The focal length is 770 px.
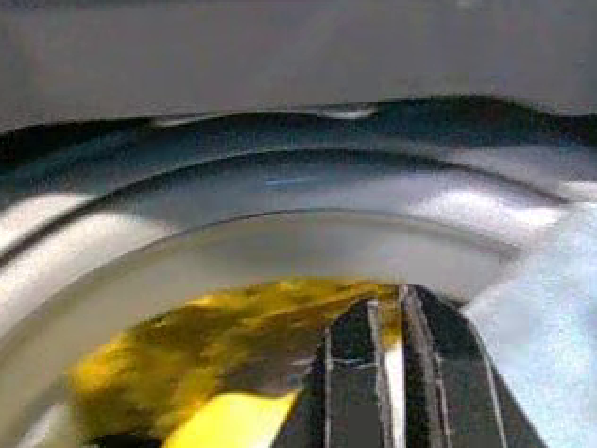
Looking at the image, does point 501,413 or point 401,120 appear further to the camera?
point 401,120

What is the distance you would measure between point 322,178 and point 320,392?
0.983ft

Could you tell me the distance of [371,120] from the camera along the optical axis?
1.230ft

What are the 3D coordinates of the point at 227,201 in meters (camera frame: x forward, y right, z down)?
(0.385, -0.035, -0.011)

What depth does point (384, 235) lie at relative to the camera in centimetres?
40.8

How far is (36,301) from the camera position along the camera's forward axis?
37.6 centimetres

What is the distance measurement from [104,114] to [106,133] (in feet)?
0.119

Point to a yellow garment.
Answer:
(191, 358)

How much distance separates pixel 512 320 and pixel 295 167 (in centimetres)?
15.6

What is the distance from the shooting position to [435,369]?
0.087 metres

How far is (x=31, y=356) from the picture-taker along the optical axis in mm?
400

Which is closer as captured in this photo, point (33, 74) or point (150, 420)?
point (33, 74)

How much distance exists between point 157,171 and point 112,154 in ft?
0.074

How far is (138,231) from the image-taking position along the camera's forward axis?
380 millimetres

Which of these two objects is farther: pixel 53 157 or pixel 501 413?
pixel 53 157

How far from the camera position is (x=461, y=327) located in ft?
0.311

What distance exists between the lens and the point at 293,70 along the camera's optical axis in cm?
32.1

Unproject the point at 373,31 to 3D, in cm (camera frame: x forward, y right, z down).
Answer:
(31.2, 3.0, -7.8)
